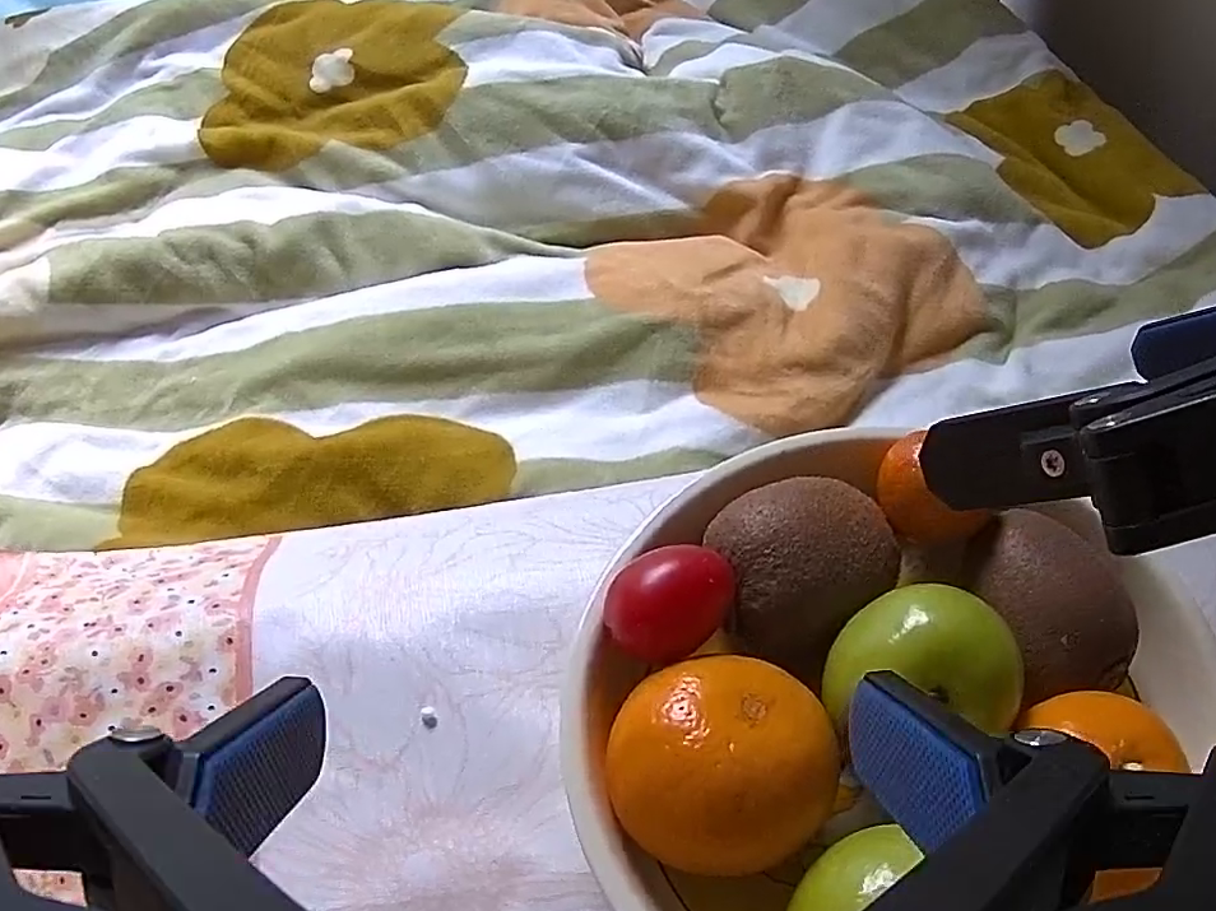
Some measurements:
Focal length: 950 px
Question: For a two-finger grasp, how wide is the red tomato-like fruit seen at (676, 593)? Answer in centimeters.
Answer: 3.6 cm

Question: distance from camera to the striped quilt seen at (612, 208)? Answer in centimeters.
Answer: 71.4 cm

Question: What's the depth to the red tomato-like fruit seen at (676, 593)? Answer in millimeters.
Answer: 248 mm

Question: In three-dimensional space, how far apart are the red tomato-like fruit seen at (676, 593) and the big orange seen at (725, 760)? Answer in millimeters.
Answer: 49 mm

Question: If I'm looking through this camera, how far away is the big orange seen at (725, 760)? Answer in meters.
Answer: 0.216 m

